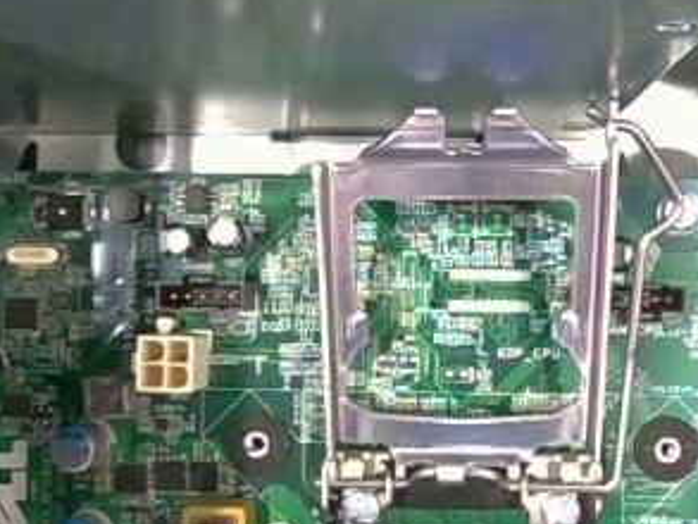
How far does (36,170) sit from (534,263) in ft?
0.32

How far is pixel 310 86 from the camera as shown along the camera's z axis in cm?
14.3

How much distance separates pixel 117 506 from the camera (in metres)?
0.18

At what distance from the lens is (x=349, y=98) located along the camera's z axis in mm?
152

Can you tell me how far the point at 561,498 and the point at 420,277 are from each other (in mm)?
48

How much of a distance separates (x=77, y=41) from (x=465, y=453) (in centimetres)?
9.6

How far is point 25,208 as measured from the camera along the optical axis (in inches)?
7.11

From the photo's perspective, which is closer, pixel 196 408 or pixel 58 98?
pixel 58 98

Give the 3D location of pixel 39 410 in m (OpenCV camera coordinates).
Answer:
(-0.057, 0.028, 0.178)

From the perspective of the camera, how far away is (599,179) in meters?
0.15

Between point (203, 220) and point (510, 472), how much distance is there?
7.3 cm

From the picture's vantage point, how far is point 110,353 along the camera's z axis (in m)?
0.18

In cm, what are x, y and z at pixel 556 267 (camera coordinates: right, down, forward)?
(3.8, 0.1, 17.2)

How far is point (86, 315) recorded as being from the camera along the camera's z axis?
0.586ft

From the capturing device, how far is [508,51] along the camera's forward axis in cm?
12.0
